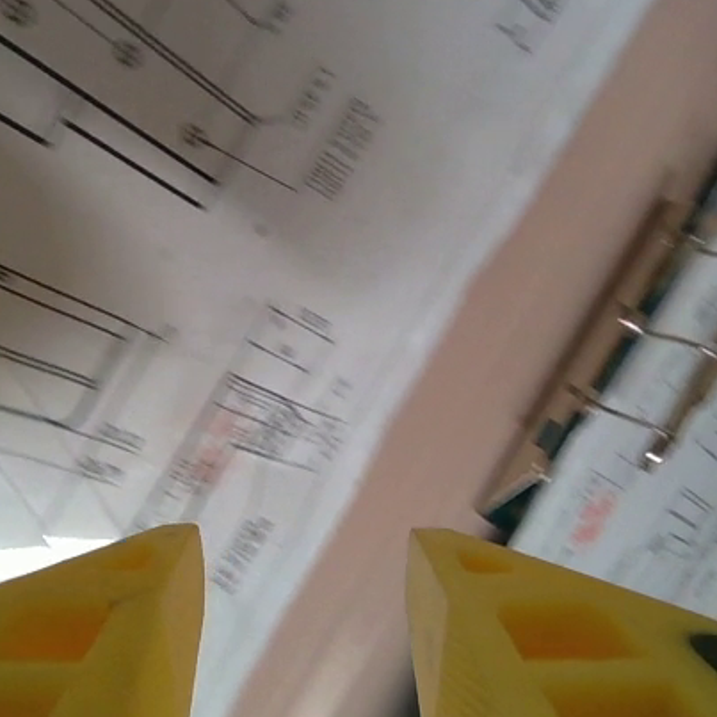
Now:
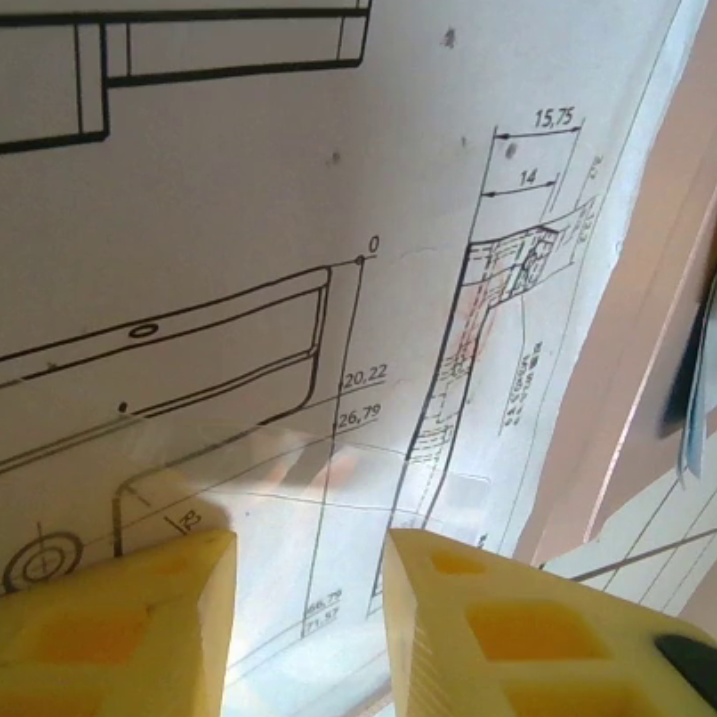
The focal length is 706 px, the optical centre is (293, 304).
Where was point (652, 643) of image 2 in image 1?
on the gripper
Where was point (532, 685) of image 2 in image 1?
on the gripper
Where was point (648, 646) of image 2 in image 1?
on the gripper
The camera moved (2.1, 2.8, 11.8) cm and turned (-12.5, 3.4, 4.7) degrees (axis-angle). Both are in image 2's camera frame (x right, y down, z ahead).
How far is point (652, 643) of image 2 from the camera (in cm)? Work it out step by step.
Match in image 1: it moves with the camera, so can't triangulate
Depth by eye ≈ 6.2 cm
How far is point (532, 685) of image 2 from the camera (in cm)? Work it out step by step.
Match in image 1: it moves with the camera, so can't triangulate
Depth by eye ≈ 5.8 cm
